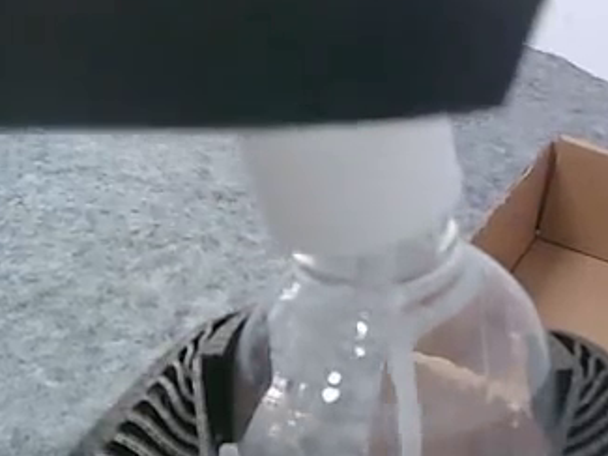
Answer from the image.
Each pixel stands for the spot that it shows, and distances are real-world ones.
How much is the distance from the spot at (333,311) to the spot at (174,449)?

2.4cm

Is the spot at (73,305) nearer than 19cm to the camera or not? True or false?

False

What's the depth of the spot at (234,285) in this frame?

35.5cm

